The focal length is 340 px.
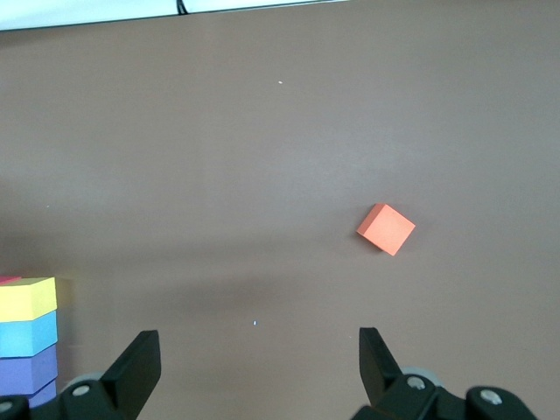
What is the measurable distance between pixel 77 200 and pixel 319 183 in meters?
0.440

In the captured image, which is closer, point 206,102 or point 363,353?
point 363,353

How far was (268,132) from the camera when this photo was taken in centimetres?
59.7

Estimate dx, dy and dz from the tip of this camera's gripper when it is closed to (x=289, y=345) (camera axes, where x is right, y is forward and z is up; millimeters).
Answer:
(23, 445, -181)

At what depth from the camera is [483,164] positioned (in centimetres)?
58.6

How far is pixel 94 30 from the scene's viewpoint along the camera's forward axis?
23.65 inches

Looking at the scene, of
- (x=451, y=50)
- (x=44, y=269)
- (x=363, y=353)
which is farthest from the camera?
(x=44, y=269)

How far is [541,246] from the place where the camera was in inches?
23.13

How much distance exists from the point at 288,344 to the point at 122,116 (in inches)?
19.95

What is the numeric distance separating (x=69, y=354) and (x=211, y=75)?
0.574 metres

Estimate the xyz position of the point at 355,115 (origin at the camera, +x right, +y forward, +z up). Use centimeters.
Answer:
(12.8, 59.1, 16.8)

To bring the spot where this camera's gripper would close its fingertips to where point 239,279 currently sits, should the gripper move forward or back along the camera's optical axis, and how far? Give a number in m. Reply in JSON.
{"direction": "forward", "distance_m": 0.444}

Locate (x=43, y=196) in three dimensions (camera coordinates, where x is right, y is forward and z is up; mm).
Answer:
(-437, 614, 27)

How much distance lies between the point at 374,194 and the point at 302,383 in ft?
1.194

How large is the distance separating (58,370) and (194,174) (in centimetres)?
44.7

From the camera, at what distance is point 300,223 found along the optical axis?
1.970 feet

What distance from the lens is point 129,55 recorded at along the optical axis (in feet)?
1.969

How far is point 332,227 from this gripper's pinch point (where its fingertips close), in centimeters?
44.8

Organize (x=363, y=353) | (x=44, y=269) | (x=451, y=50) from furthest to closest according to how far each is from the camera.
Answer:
(x=44, y=269) > (x=451, y=50) > (x=363, y=353)

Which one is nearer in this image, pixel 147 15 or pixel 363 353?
pixel 363 353

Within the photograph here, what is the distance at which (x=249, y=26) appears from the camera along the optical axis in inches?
23.27

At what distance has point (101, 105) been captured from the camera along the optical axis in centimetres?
60.5

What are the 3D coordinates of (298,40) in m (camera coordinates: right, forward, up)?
(0.029, 0.589, 0.299)

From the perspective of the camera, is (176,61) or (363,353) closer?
(363,353)

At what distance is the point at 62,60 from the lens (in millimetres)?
604

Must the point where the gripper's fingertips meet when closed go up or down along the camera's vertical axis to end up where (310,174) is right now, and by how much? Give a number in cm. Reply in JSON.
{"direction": "up", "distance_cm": 12.5}

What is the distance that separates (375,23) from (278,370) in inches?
25.14
